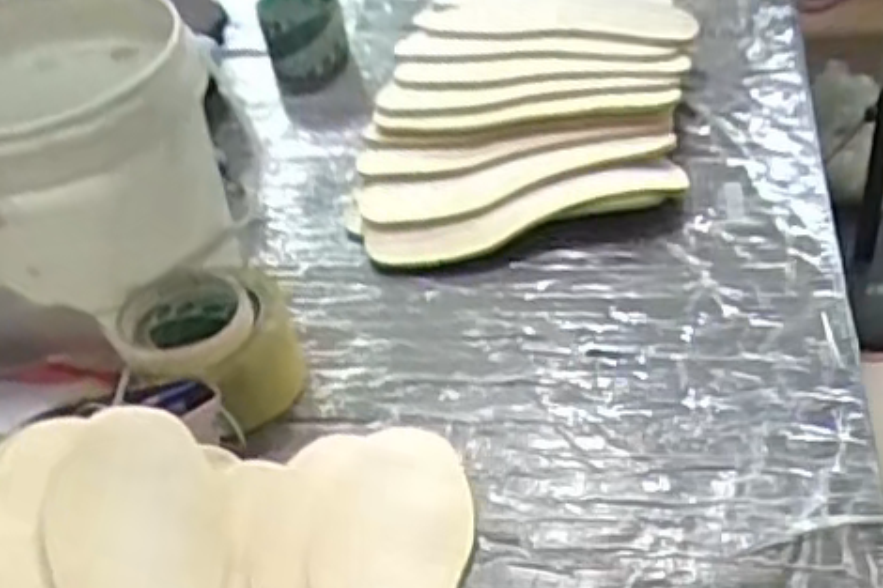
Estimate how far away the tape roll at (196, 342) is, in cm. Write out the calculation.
Edge pixels: (102, 331), (298, 331)
Physical size ≈ 12.9 cm
Size in the image = 298 − 102 = 196 px
Focal length ≈ 1080 px
Distance = focal length × physical size ÷ size in the image = 1080 × 12.9 ÷ 196 = 71.1 cm
